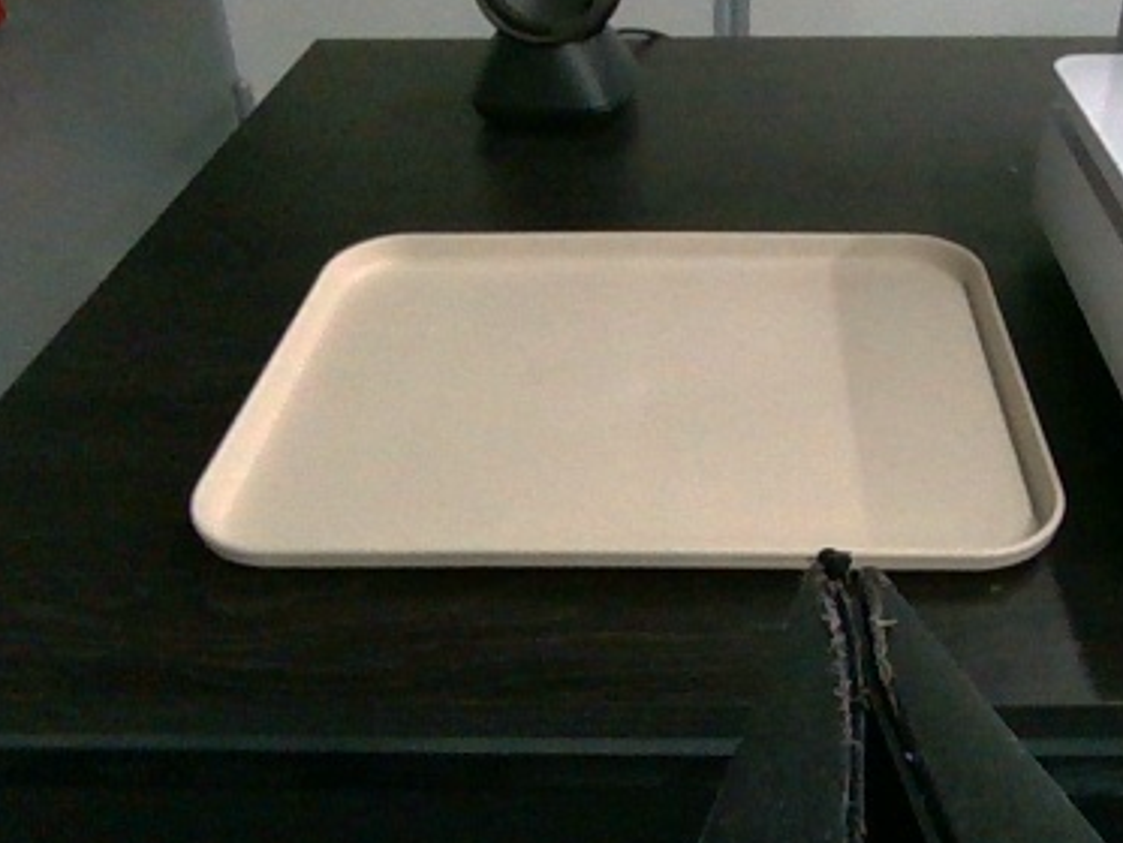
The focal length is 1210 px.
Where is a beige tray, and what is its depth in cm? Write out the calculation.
Location: (627, 398)
Endpoints: (248, 401), (1028, 401)
Span in pixels = 1028 - 248 = 780 px
Actual span ≈ 30.0 cm
Distance from the camera = focal length * actual span / span in pixels = 1210 * 30.0 / 780 = 46.5 cm
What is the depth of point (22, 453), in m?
0.458
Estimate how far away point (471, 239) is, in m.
0.577
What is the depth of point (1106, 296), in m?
0.464
